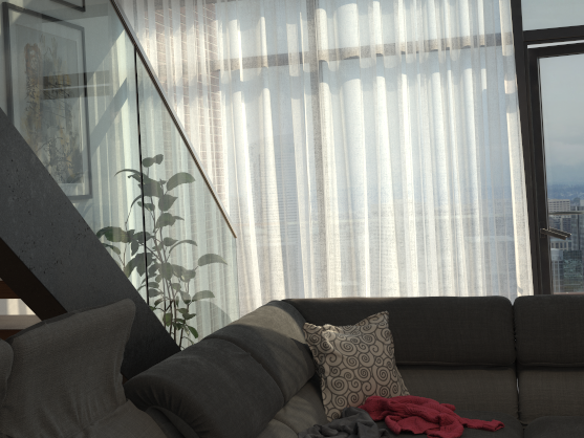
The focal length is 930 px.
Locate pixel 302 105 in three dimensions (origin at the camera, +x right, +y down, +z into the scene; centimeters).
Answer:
(6, -67, 544)

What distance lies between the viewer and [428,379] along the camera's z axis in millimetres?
3695

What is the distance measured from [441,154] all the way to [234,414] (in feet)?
10.2

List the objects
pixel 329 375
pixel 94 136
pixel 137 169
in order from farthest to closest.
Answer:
pixel 329 375 → pixel 137 169 → pixel 94 136

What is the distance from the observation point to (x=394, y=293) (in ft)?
18.1

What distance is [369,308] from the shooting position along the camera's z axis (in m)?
3.88

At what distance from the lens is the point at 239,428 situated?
2614 millimetres

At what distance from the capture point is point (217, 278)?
3.82m

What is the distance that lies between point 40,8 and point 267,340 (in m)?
1.47

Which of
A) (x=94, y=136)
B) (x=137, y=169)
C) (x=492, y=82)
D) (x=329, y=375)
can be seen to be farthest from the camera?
(x=492, y=82)

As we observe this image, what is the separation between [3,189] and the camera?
2.12 m

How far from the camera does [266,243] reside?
222 inches

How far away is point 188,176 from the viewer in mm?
3515

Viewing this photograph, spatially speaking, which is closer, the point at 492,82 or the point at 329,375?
the point at 329,375

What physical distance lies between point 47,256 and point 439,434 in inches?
57.5

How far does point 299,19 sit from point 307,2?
164mm

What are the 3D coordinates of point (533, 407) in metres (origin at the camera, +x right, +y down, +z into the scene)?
(0.88, 0.69, 3.56)

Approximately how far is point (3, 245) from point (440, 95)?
3.69 m

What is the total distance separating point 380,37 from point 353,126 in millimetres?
544

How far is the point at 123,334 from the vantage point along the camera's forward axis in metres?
2.43

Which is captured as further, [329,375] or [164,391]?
[329,375]

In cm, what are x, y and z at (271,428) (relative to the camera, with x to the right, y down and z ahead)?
(-7, 66, 298)

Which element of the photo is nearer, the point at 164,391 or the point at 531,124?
the point at 164,391
